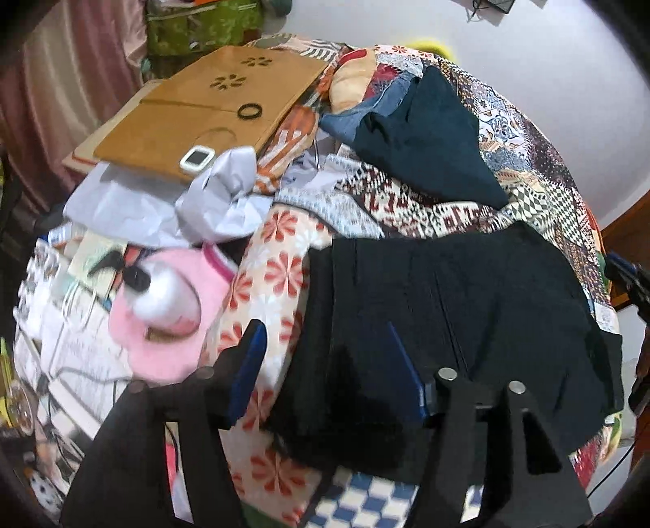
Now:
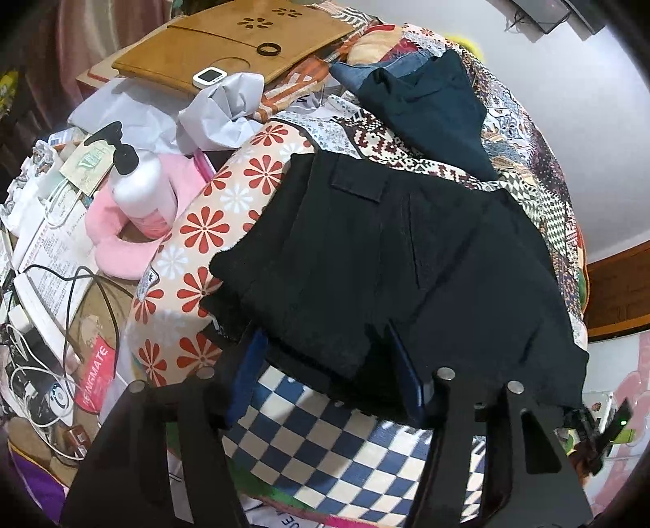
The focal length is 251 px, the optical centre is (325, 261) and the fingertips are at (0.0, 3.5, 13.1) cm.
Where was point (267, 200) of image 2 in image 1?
[296, 304]
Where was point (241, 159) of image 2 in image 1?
[258, 263]
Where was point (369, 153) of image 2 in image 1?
[383, 216]
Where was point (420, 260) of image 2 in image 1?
[458, 341]
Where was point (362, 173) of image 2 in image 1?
[383, 256]
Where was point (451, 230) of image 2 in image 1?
[481, 298]
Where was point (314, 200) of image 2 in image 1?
[344, 304]
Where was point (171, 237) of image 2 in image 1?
[209, 355]
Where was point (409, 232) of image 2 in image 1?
[442, 311]
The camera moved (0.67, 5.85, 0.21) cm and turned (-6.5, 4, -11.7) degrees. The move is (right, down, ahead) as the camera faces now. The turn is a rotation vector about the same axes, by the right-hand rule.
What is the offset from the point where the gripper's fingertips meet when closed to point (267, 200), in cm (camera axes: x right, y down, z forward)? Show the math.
In image 1: (296, 304)
Lens distortion: small
Corrected for the turn = (296, 304) rotated by (6.5, -4, 11.7) degrees = (273, 267)
Parallax in y = 267 - 200 = 67 px
Pixels from centre = 267 - 261 = 6 px
Depth = (focal length * move down - pixels from centre * move ahead) / parallax = (251 * 5.85 - 6 * 0.21) / 67 = (1468.35 - 1.26) / 67 = 1467.09 / 67 = 21.9 cm
Right of the camera ≈ -5.3 cm
Down from the camera ≈ -5.5 cm
From the fingertips = (right, down, depth) - fingertips = (-5.3, -5.5, 21.9) - (0.0, 3.5, 13.1) = (-5.3, -9.0, 8.8) cm
Between the fingers? no
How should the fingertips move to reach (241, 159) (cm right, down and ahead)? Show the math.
In image 1: (258, 263)
Lens distortion: too large to triangulate
Depth by eye ≈ 21.2 cm
Right of the camera ≈ -7.9 cm
Down from the camera ≈ -9.6 cm
From the fingertips = (right, down, depth) - fingertips = (-7.9, -9.6, 21.2) - (0.0, 3.5, 13.1) = (-7.9, -13.1, 8.1) cm
Between the fingers? no
